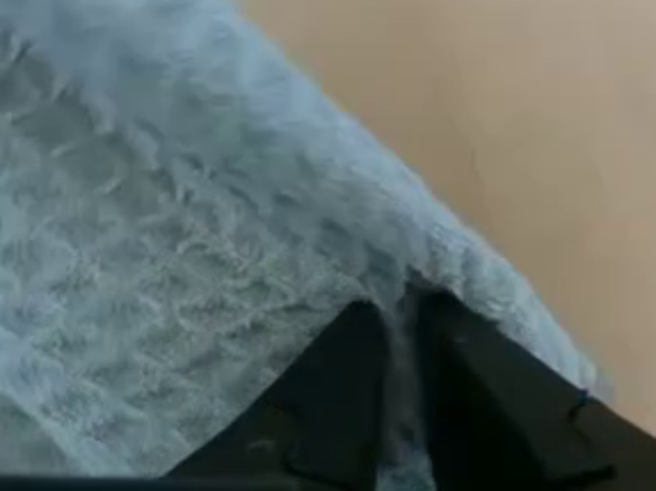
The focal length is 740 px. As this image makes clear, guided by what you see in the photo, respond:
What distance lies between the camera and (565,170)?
113 millimetres

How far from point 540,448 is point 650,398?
0.062 meters

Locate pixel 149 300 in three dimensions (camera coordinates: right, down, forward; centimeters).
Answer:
(-2.5, 0.8, 10.5)

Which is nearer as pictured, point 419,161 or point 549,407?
point 549,407

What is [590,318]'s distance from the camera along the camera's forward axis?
114 millimetres

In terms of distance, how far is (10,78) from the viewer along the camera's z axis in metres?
0.102

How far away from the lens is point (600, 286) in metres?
0.114

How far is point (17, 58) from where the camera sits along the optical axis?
0.102 m

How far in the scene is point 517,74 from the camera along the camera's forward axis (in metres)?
0.112

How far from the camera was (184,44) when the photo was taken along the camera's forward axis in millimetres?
102

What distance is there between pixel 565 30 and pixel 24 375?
3.70 inches

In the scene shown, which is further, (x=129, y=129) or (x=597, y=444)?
(x=129, y=129)

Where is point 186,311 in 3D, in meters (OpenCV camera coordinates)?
(-0.020, 0.009, 0.106)

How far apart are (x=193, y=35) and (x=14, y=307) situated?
0.045 meters

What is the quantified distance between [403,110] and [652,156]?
0.040 m

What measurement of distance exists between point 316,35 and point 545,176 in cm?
4.1

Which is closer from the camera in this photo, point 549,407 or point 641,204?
point 549,407

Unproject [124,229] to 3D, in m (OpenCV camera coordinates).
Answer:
(-0.029, -0.002, 0.104)

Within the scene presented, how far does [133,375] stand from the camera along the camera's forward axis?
105 mm

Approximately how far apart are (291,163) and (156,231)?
0.021m

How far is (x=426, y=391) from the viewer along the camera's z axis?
9.5 centimetres
